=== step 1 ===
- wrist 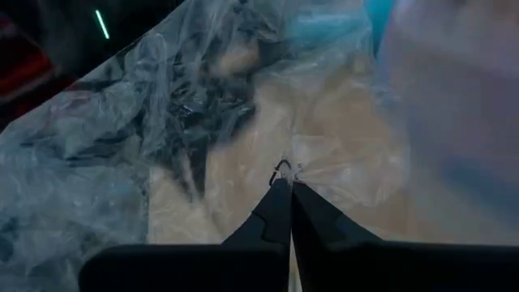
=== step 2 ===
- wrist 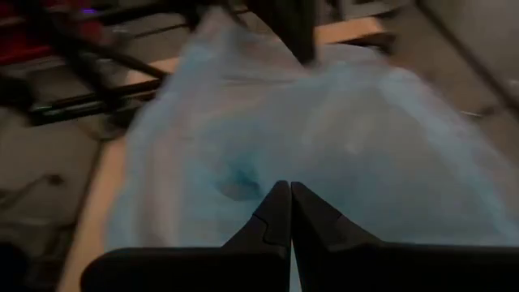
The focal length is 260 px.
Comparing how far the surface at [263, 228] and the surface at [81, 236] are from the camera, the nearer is the surface at [263, 228].
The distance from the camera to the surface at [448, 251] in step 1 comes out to 3.5 cm.
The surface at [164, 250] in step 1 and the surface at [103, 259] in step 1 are 0.8 cm apart.
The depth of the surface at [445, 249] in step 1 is 3.5 cm.
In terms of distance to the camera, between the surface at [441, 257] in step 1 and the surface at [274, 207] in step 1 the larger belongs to the surface at [274, 207] in step 1.
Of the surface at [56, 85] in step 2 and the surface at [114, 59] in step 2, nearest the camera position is the surface at [114, 59] in step 2.
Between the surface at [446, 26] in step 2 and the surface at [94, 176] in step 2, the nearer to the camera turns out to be the surface at [94, 176] in step 2.
